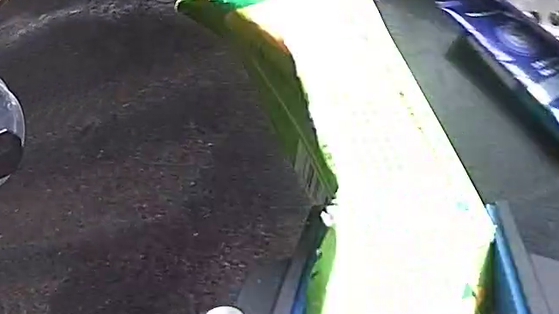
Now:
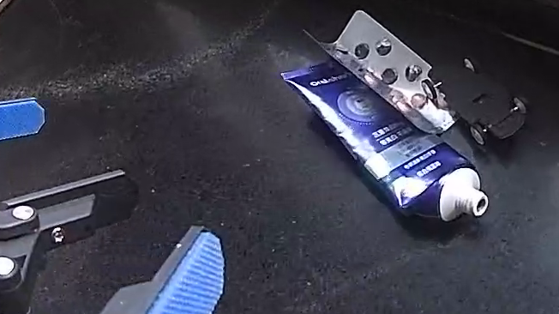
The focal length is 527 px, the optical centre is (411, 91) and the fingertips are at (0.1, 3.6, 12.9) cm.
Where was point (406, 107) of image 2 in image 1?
out of view
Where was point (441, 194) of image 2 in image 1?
out of view
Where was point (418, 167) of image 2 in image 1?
out of view
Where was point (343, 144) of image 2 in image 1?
[500, 73]
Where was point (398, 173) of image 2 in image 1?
out of view
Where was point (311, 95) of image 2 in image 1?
[467, 25]
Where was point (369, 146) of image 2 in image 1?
[530, 75]
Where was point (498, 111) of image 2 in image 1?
out of view
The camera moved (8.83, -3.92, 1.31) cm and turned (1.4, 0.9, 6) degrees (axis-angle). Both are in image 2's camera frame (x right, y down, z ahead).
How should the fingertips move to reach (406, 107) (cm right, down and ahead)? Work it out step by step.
In image 1: out of view, so can't triangulate
Estimated depth ≈ 30.3 cm
Right of the camera = (x - centre x) · depth / focal length = (406 - 411) · 30.3 / 527 = -0.3 cm
Down from the camera = (y - centre y) · depth / focal length = (107 - 91) · 30.3 / 527 = 0.9 cm
Offset = (right, down, depth) - fingertips = (-0.3, 0.9, 30.3) - (0.1, 3.6, 12.9) = (-0.4, -2.7, 17.4) cm
Between the fingers? no
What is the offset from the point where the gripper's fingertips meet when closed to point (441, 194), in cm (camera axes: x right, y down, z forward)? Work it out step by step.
In image 1: out of view, so can't triangulate
Estimated depth ≈ 26.3 cm
Right of the camera = (x - centre x) · depth / focal length = (441 - 411) · 26.3 / 527 = 1.5 cm
Down from the camera = (y - centre y) · depth / focal length = (194 - 91) · 26.3 / 527 = 5.1 cm
Offset = (right, down, depth) - fingertips = (1.5, 5.1, 26.3) - (0.1, 3.6, 12.9) = (1.4, 1.5, 13.4) cm
Between the fingers? no
